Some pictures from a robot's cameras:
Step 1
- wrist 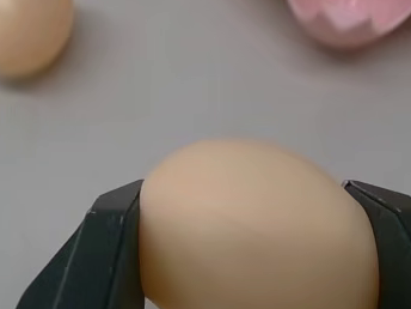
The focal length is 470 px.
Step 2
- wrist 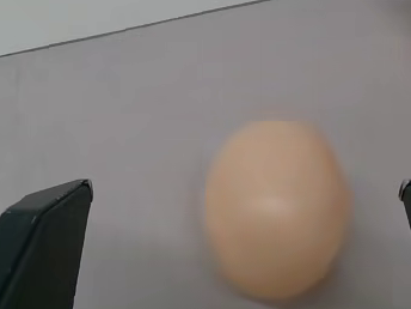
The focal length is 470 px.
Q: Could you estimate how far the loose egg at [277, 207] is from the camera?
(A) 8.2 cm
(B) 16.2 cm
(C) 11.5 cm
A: C
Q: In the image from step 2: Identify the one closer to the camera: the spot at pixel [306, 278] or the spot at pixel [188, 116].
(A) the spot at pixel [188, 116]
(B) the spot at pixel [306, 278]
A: B
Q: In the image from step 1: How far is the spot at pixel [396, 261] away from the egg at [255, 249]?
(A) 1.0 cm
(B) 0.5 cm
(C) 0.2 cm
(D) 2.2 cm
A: D
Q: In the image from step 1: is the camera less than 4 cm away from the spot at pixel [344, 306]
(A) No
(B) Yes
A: A
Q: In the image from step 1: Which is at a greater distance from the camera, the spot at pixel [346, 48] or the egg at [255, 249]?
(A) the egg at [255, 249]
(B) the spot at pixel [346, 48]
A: B
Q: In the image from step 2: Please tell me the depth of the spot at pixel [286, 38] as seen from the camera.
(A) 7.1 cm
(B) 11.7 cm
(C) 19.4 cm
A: C
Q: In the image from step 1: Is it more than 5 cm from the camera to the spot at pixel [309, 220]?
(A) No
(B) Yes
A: B
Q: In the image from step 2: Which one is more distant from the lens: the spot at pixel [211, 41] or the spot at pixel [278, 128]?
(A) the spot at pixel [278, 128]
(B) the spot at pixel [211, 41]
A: B
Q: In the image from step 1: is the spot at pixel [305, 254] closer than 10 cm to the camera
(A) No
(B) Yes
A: B
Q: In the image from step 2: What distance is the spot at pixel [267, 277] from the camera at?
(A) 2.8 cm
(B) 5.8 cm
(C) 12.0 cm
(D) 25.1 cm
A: C
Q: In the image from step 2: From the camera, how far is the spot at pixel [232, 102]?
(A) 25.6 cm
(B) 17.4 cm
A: B
